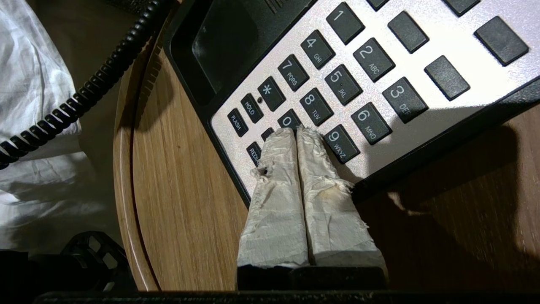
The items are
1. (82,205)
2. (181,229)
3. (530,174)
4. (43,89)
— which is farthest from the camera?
(82,205)

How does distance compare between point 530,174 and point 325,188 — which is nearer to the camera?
point 325,188

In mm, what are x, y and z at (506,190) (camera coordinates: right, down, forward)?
(109, 16, 123)

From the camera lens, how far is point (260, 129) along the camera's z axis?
0.459 ft

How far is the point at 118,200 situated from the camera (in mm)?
261

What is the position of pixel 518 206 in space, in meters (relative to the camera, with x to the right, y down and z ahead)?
(0.113, 0.023, 0.121)

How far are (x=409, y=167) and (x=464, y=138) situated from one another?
21mm

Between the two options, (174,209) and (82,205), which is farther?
(82,205)

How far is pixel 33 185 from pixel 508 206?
533 mm

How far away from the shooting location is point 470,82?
9.1 centimetres

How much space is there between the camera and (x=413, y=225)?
144 mm

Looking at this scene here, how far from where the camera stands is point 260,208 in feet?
0.274

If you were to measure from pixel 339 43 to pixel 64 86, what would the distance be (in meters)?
0.362

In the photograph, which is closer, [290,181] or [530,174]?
[290,181]

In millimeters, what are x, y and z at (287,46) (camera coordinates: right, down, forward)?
(9, -51, 128)

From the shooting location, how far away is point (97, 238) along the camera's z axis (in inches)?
18.04

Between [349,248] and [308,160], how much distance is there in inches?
1.45

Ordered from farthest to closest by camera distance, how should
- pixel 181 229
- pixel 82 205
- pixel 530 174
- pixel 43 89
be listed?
pixel 82 205 > pixel 43 89 > pixel 181 229 > pixel 530 174

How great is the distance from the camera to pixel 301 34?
124 millimetres

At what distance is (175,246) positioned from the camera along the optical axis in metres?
0.232

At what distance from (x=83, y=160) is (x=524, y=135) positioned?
498mm

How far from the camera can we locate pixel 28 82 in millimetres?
331

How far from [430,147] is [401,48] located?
0.127 feet
